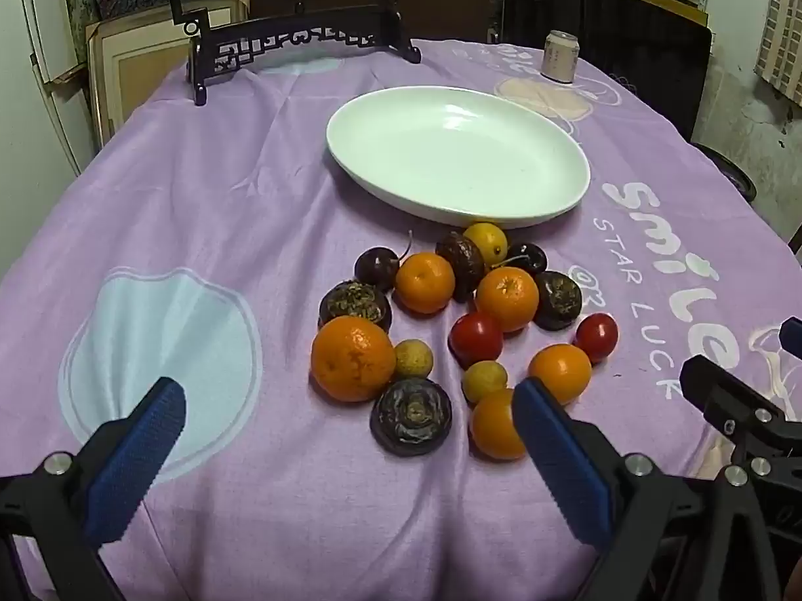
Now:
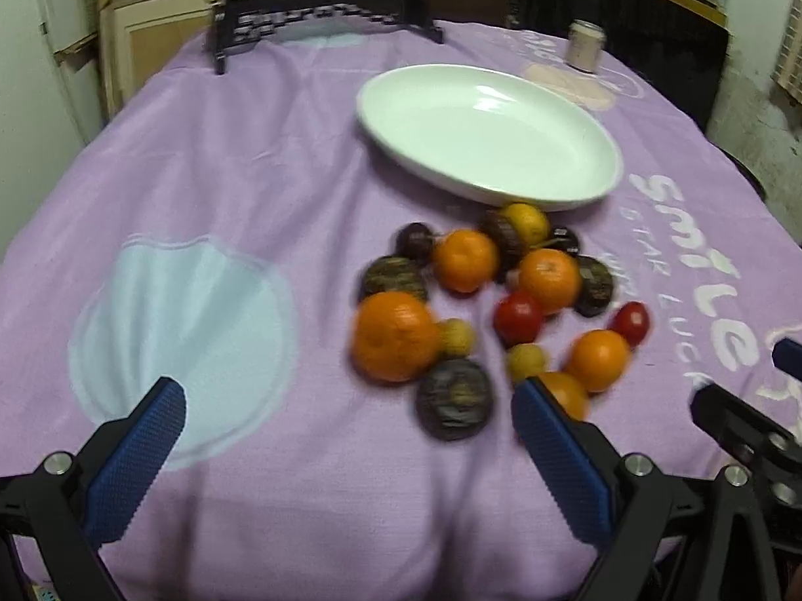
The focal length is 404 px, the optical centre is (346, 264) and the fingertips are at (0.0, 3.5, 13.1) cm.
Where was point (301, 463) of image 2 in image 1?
[265, 478]
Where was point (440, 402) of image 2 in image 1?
[396, 420]
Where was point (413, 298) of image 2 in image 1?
[369, 322]
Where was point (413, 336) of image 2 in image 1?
[366, 358]
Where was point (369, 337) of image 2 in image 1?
[326, 361]
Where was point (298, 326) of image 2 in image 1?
[265, 351]
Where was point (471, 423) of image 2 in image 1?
[427, 439]
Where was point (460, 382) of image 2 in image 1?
[415, 400]
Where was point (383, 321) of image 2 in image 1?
[338, 345]
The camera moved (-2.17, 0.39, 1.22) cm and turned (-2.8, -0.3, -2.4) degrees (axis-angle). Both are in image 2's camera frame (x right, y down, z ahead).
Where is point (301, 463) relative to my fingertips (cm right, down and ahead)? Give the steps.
Match in image 1: (265, 478)
Lens distortion: too large to triangulate
Estimated depth ≈ 16.8 cm
Right of the camera ≈ -2.1 cm
Down from the camera ≈ 9.1 cm
Offset = (right, down, depth) - fingertips = (-2.1, 9.1, 16.8) - (0.0, 3.5, 13.1) = (-2.1, 5.6, 3.7) cm
Would the fingertips close on that exact spot? no
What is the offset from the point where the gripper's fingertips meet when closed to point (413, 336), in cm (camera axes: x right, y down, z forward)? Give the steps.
Match in image 1: (366, 358)
Lens distortion: small
With the camera's turn undone = (366, 358) rotated by (2.8, 0.3, 2.4) degrees = (364, 338)
Shift in x = 364 - 413 = -49 px
Pixels from centre = 364 - 346 = 18 px
Depth = (focal length * move right - pixels from centre * move ahead) / shift = (404 * (-2.17) - 18 * 1.22) / (-49) = (-876.68 - 21.96) / (-49) = -898.64 / (-49) = 18.3 cm
Right of the camera = (x - centre x) * depth / focal length = (413 - 346) * 18.3 / 404 = 3.0 cm
Down from the camera = (y - centre y) * depth / focal length = (336 - 264) * 18.3 / 404 = 3.3 cm
Offset = (right, down, depth) - fingertips = (3.0, 3.3, 18.3) - (0.0, 3.5, 13.1) = (3.0, -0.2, 5.2) cm
Would the fingertips close on that exact spot? no
